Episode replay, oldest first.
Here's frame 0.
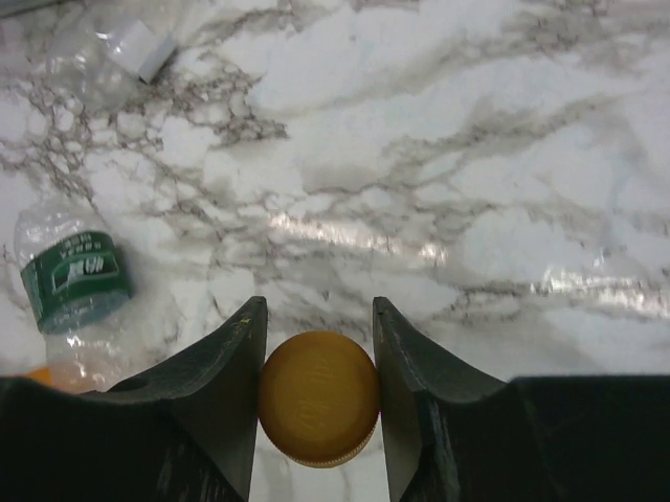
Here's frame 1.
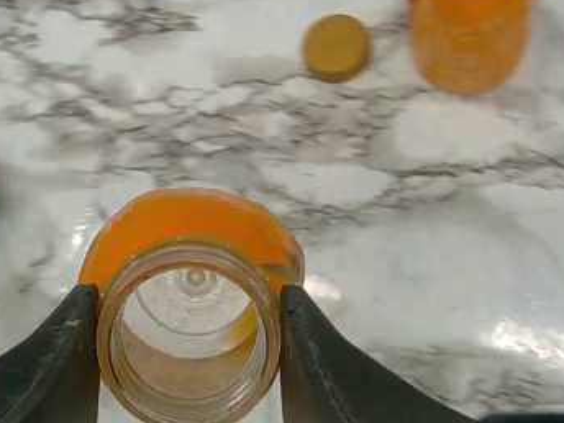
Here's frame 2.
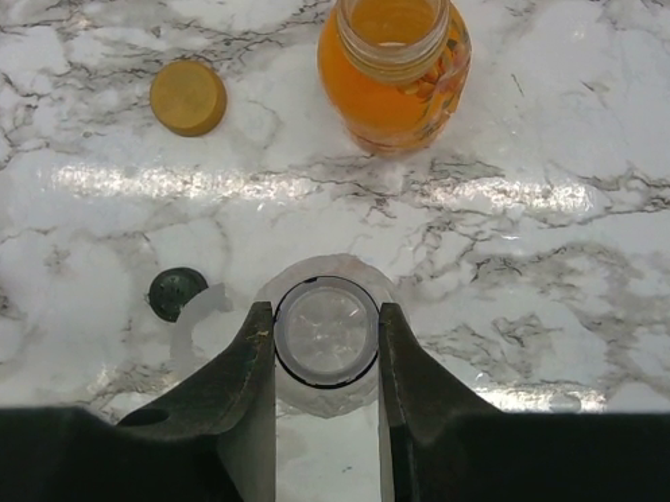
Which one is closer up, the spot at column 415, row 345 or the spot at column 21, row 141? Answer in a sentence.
The spot at column 415, row 345 is the nearer one.

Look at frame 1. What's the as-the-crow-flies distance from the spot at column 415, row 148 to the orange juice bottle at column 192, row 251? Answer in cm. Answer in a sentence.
It's about 24.8 centimeters.

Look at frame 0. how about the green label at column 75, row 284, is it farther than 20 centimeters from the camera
yes

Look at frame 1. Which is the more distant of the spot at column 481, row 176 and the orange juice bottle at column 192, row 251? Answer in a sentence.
I'd go with the spot at column 481, row 176.

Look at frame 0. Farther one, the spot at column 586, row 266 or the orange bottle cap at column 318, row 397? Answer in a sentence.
The more distant is the spot at column 586, row 266.

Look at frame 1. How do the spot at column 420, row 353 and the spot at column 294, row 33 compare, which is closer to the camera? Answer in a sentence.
The closer one is the spot at column 420, row 353.

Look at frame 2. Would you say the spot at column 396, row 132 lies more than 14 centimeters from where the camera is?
yes

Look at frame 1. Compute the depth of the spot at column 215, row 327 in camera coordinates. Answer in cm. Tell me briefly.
About 15.5 centimeters from the camera.

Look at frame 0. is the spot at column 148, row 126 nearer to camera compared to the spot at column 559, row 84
no

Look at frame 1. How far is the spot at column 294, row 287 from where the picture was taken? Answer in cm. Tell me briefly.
Looks like 14.1 centimeters.

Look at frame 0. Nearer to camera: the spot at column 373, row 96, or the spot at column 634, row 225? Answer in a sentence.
That would be the spot at column 634, row 225.

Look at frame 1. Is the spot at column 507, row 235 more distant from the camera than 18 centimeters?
yes

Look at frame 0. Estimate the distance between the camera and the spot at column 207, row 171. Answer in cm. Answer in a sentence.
Its depth is about 32.5 centimeters.

